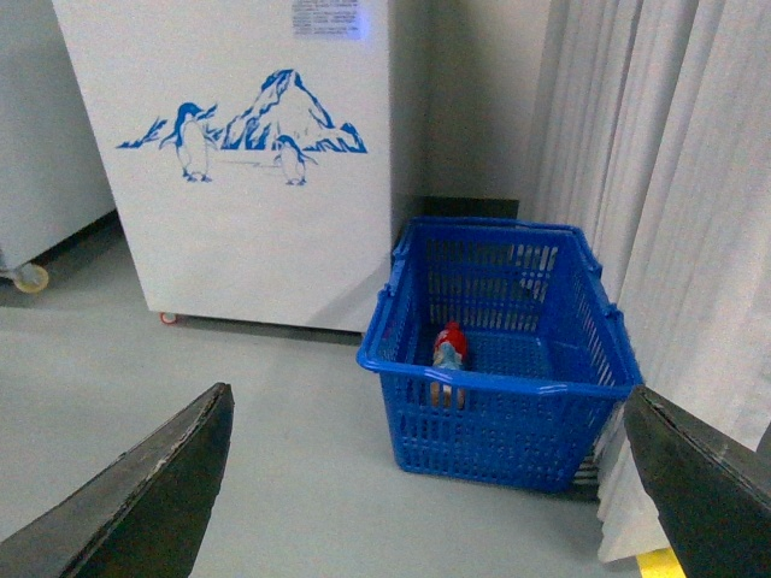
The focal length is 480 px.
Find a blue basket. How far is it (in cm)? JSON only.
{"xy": [549, 366], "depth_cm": 89.3}
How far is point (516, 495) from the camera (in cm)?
69.9
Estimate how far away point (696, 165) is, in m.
0.458
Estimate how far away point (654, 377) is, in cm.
54.7
